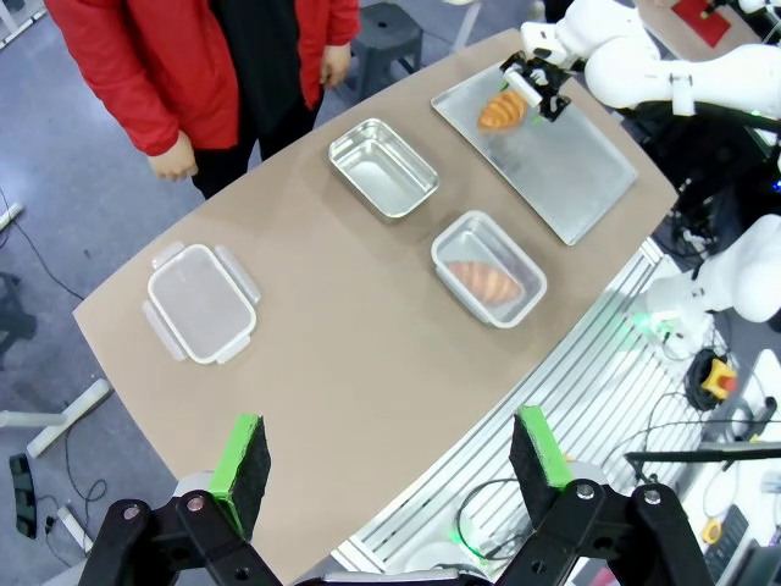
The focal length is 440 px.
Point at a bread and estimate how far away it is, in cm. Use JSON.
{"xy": [483, 280], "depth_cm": 74.3}
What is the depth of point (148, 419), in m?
0.629
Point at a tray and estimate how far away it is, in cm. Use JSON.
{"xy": [392, 177], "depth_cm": 79.4}
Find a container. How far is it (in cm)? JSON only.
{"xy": [472, 238], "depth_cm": 78.4}
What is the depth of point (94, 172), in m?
1.605
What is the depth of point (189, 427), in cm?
63.7
